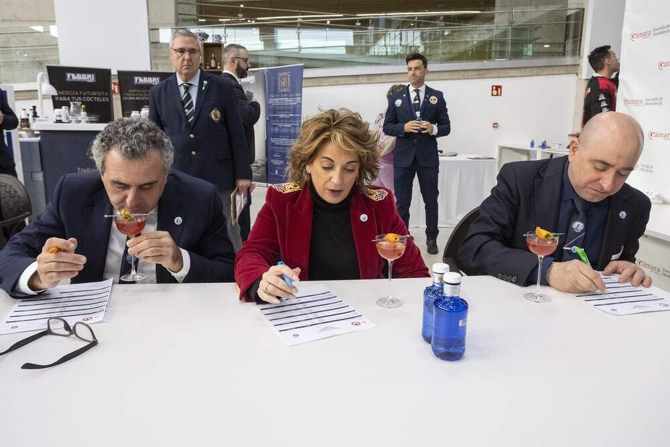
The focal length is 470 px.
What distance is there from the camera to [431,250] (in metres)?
4.71

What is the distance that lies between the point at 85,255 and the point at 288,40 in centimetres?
737

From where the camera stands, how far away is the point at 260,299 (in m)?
1.40

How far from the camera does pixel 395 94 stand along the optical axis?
4.94 meters

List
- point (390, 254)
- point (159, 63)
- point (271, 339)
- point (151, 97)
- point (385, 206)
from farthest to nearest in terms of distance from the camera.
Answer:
point (159, 63) > point (151, 97) > point (385, 206) > point (390, 254) > point (271, 339)

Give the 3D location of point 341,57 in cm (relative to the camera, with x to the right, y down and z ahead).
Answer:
(11, -286, 808)

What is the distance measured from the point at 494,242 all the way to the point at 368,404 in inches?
41.7

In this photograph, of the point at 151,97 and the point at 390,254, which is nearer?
the point at 390,254

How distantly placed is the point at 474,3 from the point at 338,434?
369 inches

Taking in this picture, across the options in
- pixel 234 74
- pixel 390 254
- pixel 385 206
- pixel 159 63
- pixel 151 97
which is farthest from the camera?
pixel 159 63

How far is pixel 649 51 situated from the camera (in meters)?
2.92

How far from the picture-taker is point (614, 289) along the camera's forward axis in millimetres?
1516

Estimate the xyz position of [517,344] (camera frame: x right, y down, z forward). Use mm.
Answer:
(446, 296, 1147)

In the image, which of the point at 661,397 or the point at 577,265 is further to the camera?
the point at 577,265

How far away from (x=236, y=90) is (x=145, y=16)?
5.17m

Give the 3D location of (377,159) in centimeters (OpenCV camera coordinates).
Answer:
(17, -25, 185)

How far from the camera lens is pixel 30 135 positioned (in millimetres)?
6172

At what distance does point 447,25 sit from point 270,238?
7.50 m

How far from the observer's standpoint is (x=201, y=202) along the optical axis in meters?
1.80

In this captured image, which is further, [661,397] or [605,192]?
[605,192]

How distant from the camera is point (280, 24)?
27.0ft

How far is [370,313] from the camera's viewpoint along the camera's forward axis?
52.6 inches

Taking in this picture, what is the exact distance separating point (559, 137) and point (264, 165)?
5.04m
